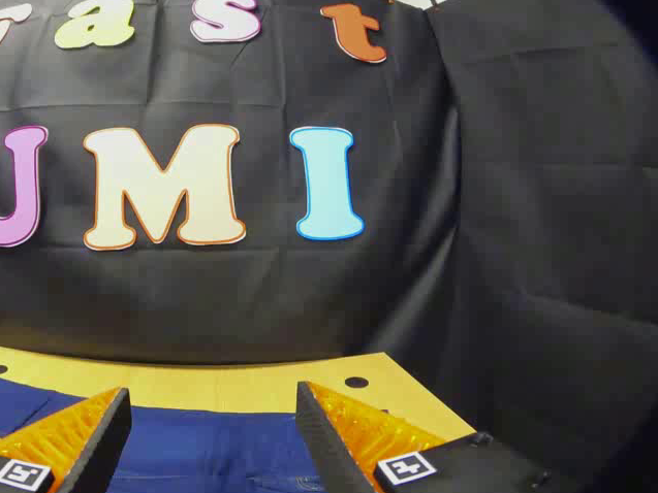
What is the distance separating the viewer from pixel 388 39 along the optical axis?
2.968 feet

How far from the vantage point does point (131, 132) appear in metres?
0.63

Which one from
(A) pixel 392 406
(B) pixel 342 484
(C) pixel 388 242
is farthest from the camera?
(C) pixel 388 242

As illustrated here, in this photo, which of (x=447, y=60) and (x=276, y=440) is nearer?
(x=276, y=440)

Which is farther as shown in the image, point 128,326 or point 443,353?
point 443,353

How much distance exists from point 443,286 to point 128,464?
36.98 inches

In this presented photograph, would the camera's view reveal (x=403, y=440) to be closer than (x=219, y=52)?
Yes

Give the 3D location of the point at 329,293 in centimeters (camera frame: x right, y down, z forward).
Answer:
(0.4, 13.2, 83.1)

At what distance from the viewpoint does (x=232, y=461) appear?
0.38 meters

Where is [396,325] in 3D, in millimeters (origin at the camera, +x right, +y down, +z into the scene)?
(209, 254, 943)

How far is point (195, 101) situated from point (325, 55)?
425 mm

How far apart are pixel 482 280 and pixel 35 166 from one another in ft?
4.06

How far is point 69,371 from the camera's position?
0.52 m

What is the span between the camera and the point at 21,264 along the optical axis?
528mm

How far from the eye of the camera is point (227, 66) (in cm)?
73.0

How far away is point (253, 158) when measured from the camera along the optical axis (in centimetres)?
75.4

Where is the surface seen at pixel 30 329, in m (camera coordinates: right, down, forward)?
(-0.714, 0.251, 0.549)

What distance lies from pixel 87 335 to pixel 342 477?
2.623 feet

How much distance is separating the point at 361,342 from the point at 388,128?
67.9 centimetres

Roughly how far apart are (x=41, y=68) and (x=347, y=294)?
1.09 metres

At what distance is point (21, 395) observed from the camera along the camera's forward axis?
0.36 metres

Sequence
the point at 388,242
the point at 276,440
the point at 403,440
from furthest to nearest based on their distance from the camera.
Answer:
the point at 388,242 → the point at 276,440 → the point at 403,440

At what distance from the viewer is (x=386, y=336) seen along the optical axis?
3.067 ft
